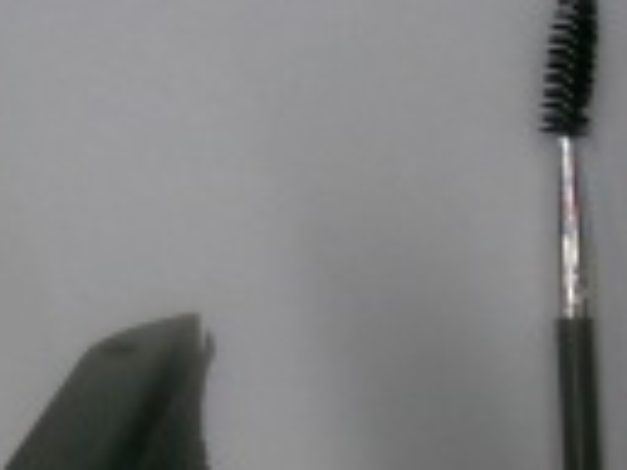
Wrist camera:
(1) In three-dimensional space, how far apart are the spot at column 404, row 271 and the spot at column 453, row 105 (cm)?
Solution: 2.9 centimetres
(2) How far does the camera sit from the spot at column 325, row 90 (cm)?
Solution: 18.1 centimetres
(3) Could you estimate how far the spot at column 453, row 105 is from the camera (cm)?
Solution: 17.9 centimetres
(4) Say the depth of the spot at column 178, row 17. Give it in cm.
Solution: 18.5 centimetres
